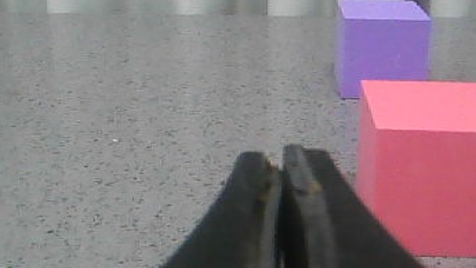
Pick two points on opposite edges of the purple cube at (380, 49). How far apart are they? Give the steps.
Actual size ≈ 6.4 cm
Edges: (337, 49), (429, 49)
Size in pixels = 429 - 337 = 92 px
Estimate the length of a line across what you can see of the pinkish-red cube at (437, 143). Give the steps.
Actual size ≈ 8.3 cm
Edges: (432, 255), (441, 81)
Size in pixels = sqrt((441 - 432)^2 + (255 - 81)^2) = 174 px
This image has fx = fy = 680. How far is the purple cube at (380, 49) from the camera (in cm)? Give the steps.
Distance from the camera = focal length * actual size / size in pixels = 680 * 6.4 / 92 = 47.3 cm
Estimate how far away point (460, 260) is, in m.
0.304
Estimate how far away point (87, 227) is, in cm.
32.1
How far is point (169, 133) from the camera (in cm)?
42.2
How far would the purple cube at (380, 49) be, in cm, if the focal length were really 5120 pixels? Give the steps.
Distance from the camera = focal length * actual size / size in pixels = 5120 * 6.4 / 92 = 356.2 cm
